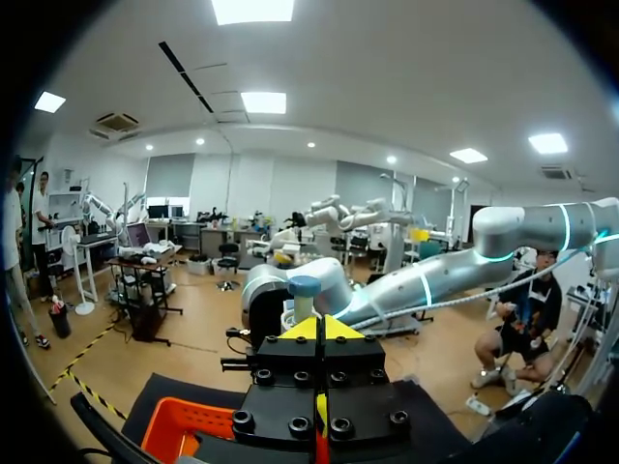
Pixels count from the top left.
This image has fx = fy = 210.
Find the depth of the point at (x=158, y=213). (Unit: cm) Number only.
409.9

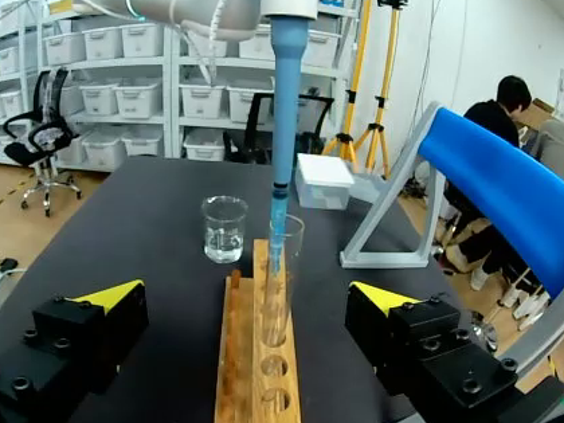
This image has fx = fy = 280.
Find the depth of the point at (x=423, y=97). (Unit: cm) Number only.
221.0

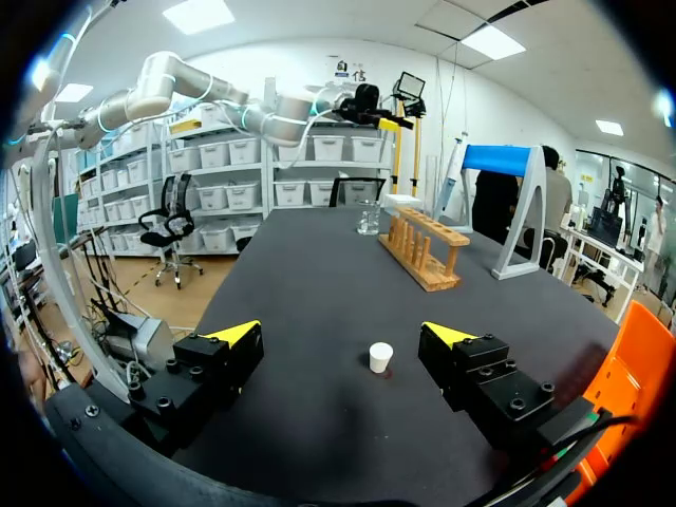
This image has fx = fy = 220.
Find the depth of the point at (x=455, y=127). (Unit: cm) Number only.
237.6

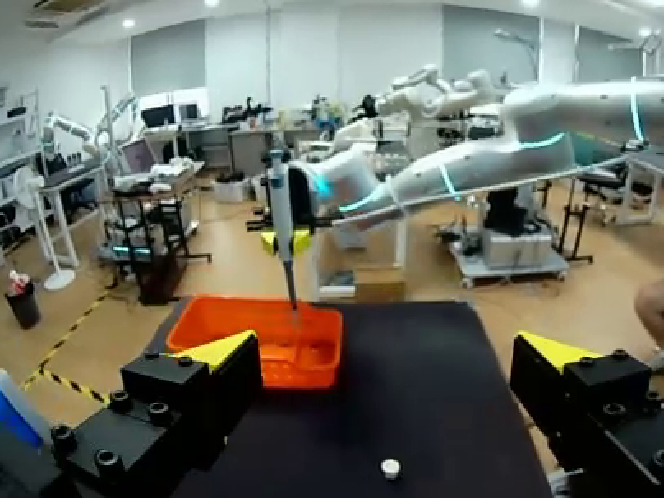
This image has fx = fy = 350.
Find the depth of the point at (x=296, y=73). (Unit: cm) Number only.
465.4

